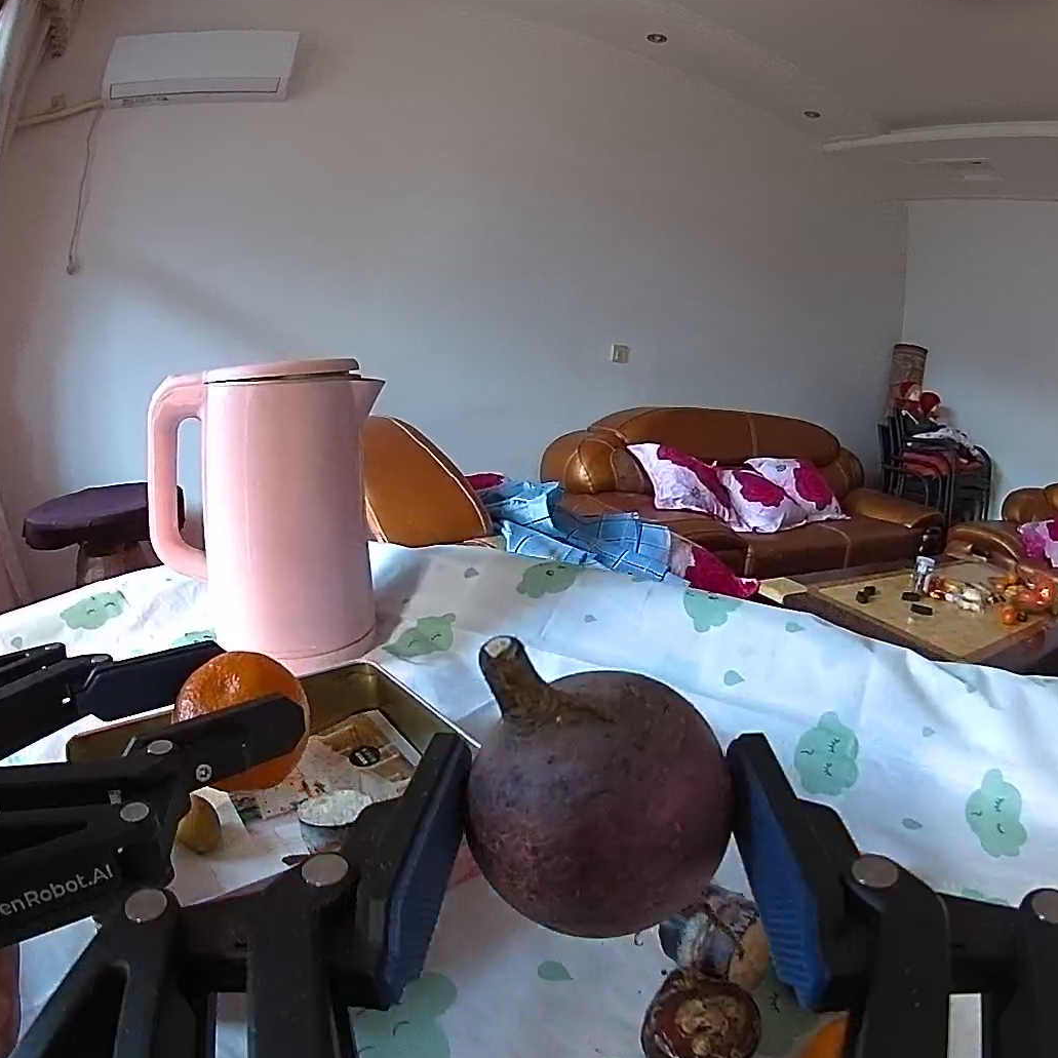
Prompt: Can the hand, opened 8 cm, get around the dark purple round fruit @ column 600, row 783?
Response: Yes

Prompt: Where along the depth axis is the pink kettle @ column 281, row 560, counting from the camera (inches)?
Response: 16.2 in

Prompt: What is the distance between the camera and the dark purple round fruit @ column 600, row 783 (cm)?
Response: 9.2 cm

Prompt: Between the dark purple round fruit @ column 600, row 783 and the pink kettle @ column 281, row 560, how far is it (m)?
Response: 0.392 m

